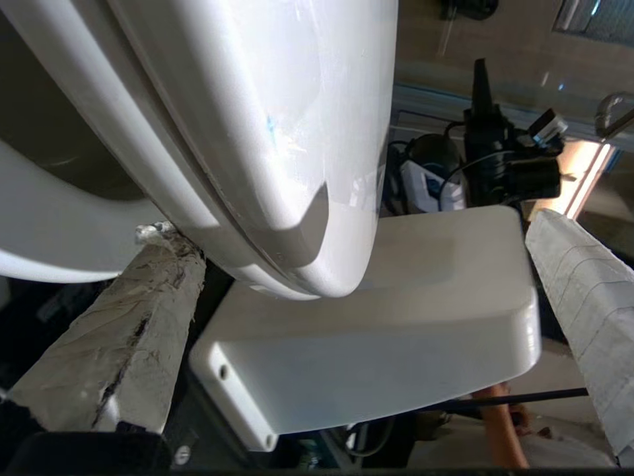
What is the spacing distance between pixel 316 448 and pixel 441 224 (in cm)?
23.8

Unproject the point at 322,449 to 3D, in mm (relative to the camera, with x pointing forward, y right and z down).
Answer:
(397, 5, 198)

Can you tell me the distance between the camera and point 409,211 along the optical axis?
2.100 feet

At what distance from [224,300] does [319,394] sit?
4.47 inches

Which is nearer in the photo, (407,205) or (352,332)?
(352,332)

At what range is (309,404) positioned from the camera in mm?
352

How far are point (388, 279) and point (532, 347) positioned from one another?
113 millimetres

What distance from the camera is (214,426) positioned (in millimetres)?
328

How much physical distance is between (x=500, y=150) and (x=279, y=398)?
446 mm

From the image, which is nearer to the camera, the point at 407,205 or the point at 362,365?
the point at 362,365

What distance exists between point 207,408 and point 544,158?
1.749 ft

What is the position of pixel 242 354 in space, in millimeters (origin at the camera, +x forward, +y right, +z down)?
(332, -58, 90)

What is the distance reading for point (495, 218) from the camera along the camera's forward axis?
35.9cm

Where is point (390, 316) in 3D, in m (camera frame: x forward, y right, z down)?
(0.306, 0.053, 0.056)

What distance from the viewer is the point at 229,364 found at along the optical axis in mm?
339

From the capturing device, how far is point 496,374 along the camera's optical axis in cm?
30.2

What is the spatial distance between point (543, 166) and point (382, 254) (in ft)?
1.178

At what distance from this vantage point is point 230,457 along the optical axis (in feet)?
1.107

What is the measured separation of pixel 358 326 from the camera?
30.7cm

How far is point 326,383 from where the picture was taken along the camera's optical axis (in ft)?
1.103
